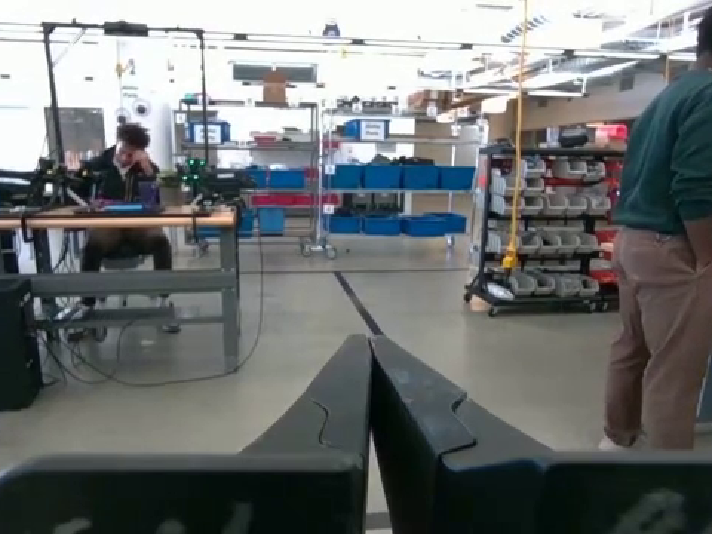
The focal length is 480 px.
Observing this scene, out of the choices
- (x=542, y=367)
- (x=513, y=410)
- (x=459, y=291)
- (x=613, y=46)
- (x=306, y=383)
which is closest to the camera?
(x=513, y=410)

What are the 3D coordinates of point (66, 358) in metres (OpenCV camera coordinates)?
(-1.671, 0.526, 2.650)

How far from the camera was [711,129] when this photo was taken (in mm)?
1280

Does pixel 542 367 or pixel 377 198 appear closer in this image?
pixel 542 367

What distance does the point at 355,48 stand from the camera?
5.169 m

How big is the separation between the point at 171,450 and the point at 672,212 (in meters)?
1.897

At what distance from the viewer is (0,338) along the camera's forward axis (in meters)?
1.966

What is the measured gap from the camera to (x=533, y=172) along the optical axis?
11.645 feet

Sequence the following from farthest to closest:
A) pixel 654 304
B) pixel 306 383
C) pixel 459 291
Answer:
pixel 459 291 > pixel 306 383 > pixel 654 304

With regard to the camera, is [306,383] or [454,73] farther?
[454,73]

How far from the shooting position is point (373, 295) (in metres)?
4.167

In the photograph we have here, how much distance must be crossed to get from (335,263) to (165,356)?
107.72 inches

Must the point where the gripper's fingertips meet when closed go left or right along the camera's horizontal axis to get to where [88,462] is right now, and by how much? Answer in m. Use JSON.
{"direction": "left", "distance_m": 0.023}

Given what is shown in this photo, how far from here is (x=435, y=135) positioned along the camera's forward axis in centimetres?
556.4

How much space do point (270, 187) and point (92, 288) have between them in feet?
8.942

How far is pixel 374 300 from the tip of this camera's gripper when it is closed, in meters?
3.966

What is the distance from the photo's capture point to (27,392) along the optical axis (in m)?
2.058

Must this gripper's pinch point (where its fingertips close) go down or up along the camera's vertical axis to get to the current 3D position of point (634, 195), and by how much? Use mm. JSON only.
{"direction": "up", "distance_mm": 228}

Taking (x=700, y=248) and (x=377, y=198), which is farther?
(x=377, y=198)

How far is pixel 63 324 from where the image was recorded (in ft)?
7.388

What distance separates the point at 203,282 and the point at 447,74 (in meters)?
4.271

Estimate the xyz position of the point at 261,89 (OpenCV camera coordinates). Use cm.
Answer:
(-99.0, -185.2, 497.7)

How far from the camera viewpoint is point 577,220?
12.356 ft

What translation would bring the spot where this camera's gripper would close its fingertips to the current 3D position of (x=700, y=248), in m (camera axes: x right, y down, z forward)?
(0.931, -0.069, 1.248)

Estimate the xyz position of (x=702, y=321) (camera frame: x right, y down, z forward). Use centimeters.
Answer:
(98.1, 15.4, 141.8)

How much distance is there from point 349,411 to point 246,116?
17.373 feet

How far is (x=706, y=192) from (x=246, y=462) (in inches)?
61.82
